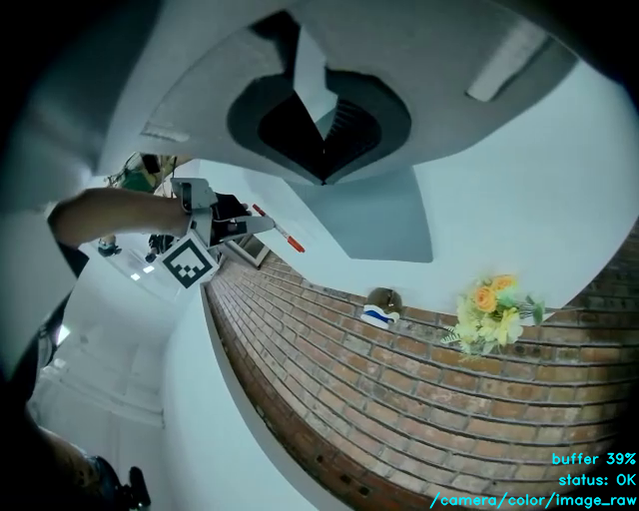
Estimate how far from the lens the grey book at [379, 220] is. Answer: The photo places the grey book at [379, 220] at a depth of 18.4 cm.
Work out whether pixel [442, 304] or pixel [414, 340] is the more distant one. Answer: Between pixel [442, 304] and pixel [414, 340], the greater distance from the camera belongs to pixel [414, 340].
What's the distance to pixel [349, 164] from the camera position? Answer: The camera's distance to pixel [349, 164] comes out to 7.4 cm.
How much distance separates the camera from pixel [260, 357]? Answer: The distance from the camera to pixel [260, 357] is 73.4 cm.
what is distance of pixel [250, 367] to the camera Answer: The depth of pixel [250, 367] is 72.4 cm.
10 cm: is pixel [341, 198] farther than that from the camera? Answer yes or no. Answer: yes
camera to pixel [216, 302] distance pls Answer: Pixel [216, 302] sits 160.4 cm from the camera.
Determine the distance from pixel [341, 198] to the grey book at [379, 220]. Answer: Going straight from pixel [341, 198] to the grey book at [379, 220] covers 5.6 cm.
